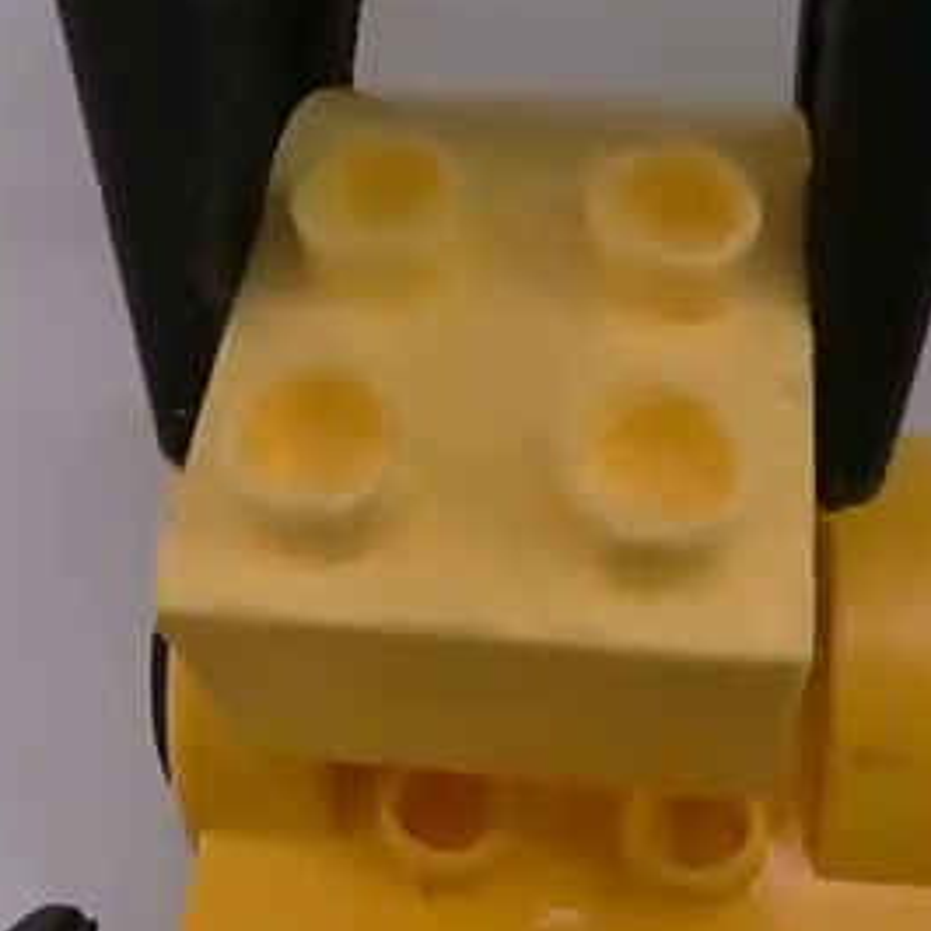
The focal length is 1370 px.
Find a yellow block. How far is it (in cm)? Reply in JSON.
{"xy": [488, 526], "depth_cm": 6.8}
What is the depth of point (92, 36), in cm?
7.0
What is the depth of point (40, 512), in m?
0.135
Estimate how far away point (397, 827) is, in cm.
8.5
